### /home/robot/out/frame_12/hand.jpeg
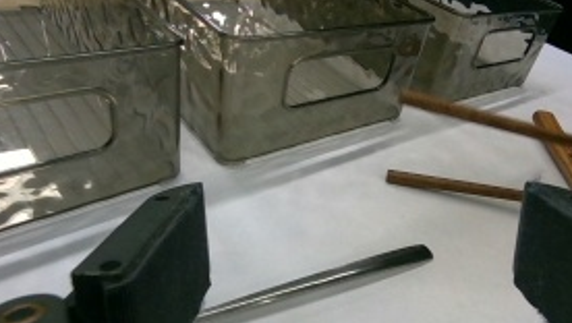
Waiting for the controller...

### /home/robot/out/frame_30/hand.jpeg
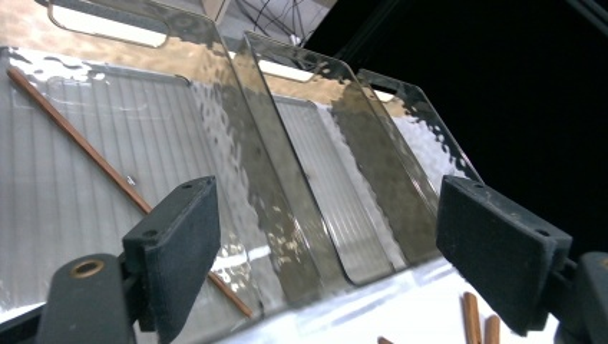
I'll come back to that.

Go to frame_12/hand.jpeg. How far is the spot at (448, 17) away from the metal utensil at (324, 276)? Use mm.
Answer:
216
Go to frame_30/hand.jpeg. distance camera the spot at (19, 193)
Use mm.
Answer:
193
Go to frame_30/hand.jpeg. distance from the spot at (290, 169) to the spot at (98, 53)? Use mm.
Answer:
205
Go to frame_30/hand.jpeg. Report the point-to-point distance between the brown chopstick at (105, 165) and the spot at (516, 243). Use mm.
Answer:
251
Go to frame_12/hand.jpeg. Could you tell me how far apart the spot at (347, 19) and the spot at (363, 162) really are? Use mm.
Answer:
145
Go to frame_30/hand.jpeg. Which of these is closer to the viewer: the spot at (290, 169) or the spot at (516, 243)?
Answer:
spot at (516, 243)
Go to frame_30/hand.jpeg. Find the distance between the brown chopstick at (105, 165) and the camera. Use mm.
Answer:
228
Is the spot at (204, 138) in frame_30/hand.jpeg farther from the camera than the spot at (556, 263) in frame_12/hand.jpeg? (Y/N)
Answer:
Y
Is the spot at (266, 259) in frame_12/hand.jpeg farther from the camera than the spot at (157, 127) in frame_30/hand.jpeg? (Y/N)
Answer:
N
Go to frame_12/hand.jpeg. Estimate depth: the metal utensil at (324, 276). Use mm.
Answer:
202
